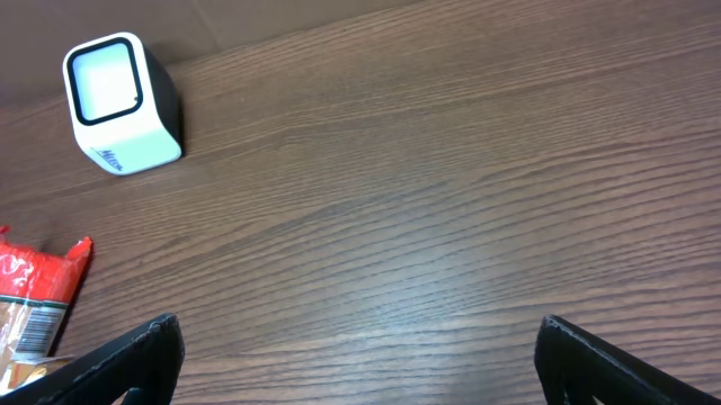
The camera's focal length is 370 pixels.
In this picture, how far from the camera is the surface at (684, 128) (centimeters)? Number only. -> 33.2
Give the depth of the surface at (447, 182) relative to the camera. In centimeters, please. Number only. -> 34.7
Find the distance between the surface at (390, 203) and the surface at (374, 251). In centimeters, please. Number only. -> 5.0
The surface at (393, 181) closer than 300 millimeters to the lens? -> no
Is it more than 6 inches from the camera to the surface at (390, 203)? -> yes
